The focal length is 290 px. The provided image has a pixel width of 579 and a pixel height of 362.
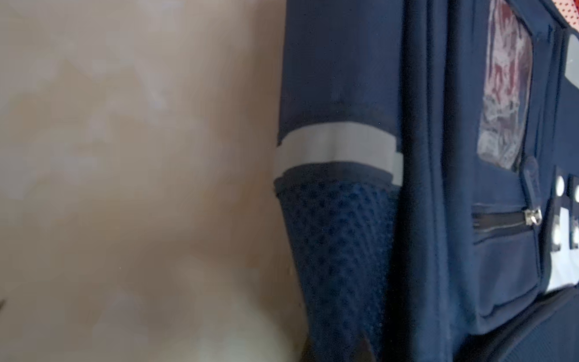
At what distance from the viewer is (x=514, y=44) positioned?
6.08 inches

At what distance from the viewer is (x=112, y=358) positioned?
0.11m

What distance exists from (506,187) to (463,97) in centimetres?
8.0

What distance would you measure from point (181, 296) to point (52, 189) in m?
0.05

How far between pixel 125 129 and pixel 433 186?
110mm

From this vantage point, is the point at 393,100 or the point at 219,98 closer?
the point at 393,100

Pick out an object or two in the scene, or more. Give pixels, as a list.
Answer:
- mesh pocket (336, 259)

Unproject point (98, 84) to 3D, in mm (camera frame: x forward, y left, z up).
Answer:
(112, 64, 31)

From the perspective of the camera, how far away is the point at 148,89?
0.12 meters

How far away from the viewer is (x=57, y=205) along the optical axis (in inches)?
4.10

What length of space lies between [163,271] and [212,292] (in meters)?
0.02

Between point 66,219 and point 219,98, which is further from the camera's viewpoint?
point 219,98

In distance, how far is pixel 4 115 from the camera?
101mm

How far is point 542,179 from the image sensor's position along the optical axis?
173 millimetres

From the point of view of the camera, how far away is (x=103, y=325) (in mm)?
107

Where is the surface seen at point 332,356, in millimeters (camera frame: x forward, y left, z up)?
(73, -11, -41)

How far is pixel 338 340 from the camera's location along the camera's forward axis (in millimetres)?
73

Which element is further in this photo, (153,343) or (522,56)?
(522,56)
